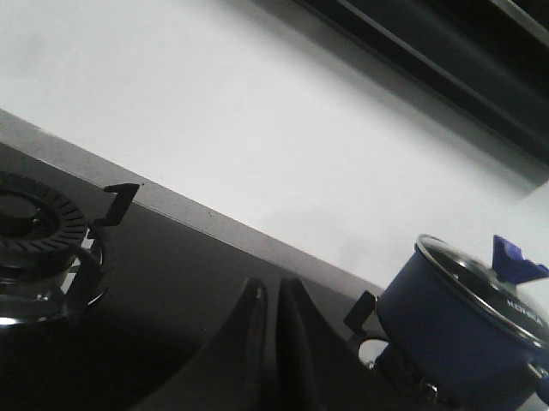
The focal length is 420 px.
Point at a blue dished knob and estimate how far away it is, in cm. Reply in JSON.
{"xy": [511, 267], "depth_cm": 40.0}
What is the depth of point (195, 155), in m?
0.583
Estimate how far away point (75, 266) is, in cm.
33.1
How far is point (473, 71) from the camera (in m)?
0.543
